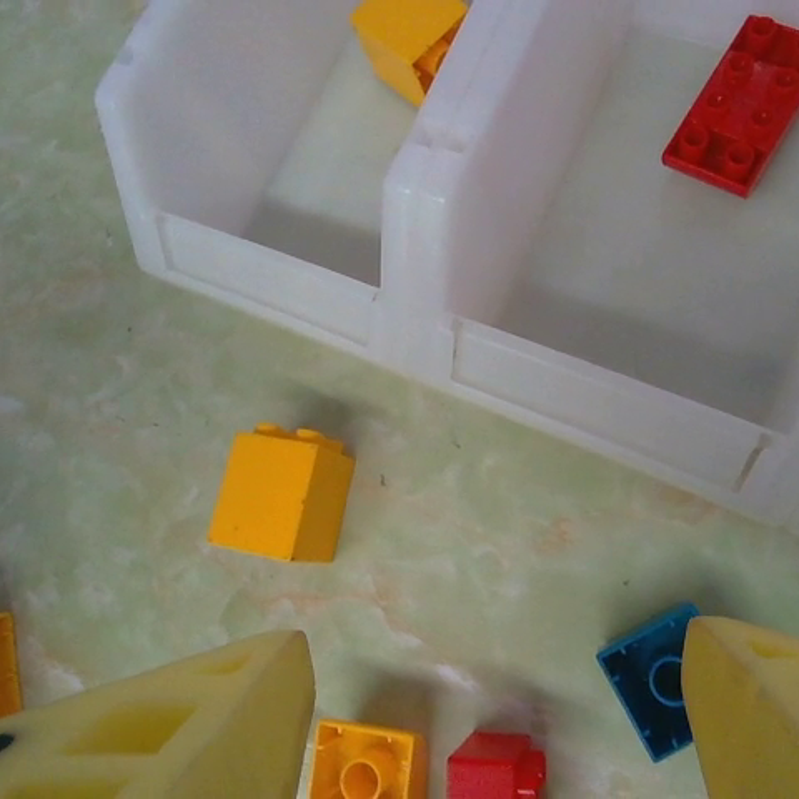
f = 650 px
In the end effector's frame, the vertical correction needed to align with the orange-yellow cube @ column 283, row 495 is 4.4 cm down.
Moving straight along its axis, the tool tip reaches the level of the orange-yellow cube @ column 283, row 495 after 10.9 cm.
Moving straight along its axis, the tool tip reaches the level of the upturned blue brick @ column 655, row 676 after 6.5 cm.
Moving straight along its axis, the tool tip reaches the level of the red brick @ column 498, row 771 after 4.8 cm.
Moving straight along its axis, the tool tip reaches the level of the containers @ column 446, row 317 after 11.7 cm.
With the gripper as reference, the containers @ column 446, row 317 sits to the left.
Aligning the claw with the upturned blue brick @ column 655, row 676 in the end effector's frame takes 4.7 cm to the right and 7.7 cm down.
